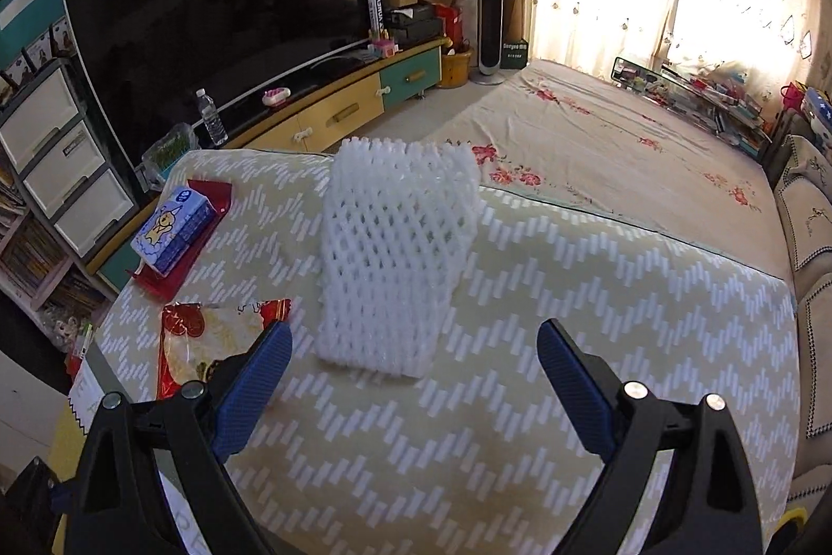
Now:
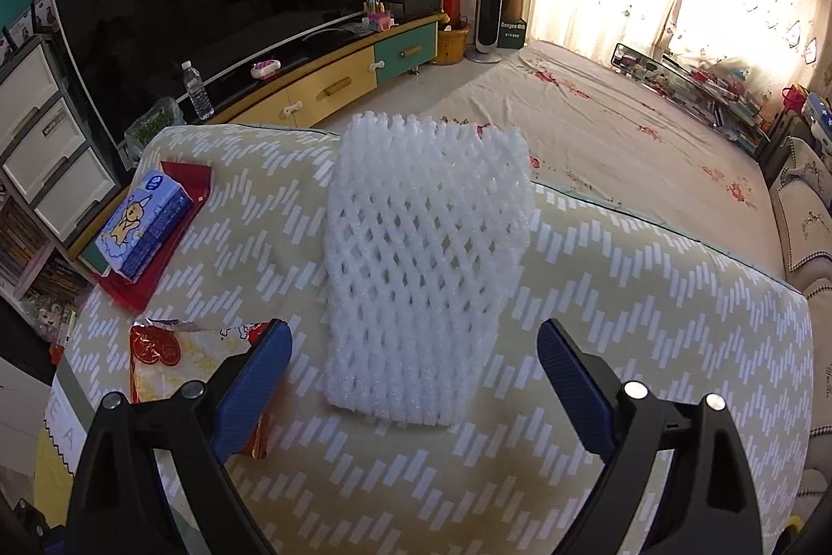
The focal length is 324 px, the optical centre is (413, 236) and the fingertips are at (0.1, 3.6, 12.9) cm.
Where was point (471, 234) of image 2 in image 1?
[432, 228]
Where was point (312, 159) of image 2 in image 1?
[313, 176]
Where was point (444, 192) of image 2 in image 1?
[413, 197]
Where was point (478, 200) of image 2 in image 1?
[438, 202]
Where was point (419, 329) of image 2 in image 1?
[390, 300]
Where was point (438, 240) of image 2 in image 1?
[406, 234]
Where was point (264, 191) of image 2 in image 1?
[276, 202]
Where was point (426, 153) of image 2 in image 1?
[398, 167]
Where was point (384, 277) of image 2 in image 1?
[365, 262]
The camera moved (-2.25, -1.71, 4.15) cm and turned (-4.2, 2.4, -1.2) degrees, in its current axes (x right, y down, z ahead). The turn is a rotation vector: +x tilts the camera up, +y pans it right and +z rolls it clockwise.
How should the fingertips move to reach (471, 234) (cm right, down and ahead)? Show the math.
In image 1: (432, 228)
Lens distortion: small
Corrected for the turn = (432, 228) rotated by (4.2, -2.4, 1.2) degrees = (419, 204)
Parallax in x = 419 - 471 = -52 px
Pixels from centre = 419 - 413 = 6 px
Depth = (focal length * move right - pixels from centre * move ahead) / parallax = (324 * (-2.25) - 6 * 4.15) / (-52) = (-729 - 24.9) / (-52) = -753.9 / (-52) = 14.5 cm
Right of the camera = (x - centre x) * depth / focal length = (471 - 413) * 14.5 / 324 = 2.6 cm
Down from the camera = (y - centre y) * depth / focal length = (234 - 236) * 14.5 / 324 = -0.1 cm
From the fingertips = (right, down, depth) - fingertips = (2.6, -0.1, 14.5) - (0.1, 3.6, 12.9) = (2.5, -3.7, 1.6) cm
Between the fingers? no
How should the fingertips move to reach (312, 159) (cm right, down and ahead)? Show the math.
In image 1: (313, 176)
Lens distortion: too large to triangulate
Depth: about 18.2 cm
Right of the camera: about -6.0 cm
Down from the camera: about -4.5 cm
From the fingertips = (right, down, depth) - fingertips = (-6.0, -4.5, 18.2) - (0.1, 3.6, 12.9) = (-6.1, -8.1, 5.3) cm
Between the fingers? no
